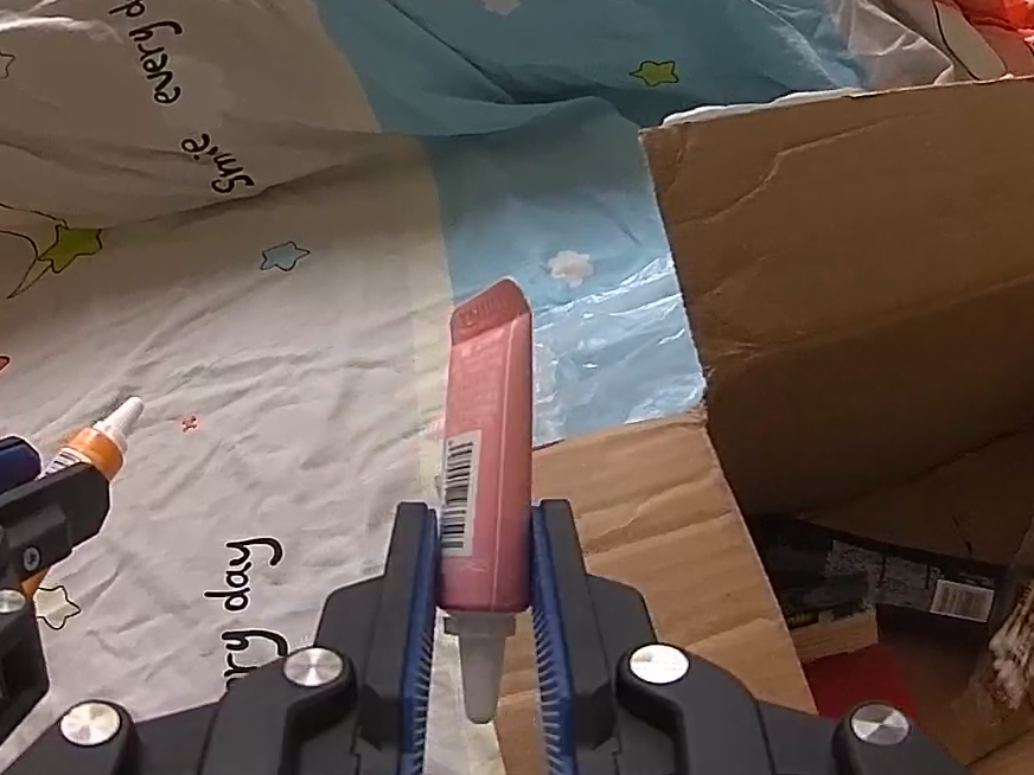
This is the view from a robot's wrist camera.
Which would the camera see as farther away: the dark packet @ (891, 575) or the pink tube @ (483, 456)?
For the dark packet @ (891, 575) versus the pink tube @ (483, 456), the deeper object is the dark packet.

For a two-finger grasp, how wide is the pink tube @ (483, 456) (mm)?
The width of the pink tube @ (483, 456) is 16 mm.

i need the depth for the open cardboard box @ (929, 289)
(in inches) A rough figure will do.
The depth of the open cardboard box @ (929, 289) is 9 in.

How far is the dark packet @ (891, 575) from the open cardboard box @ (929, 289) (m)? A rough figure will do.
From the dark packet @ (891, 575) to the open cardboard box @ (929, 289) it is 0.14 m.

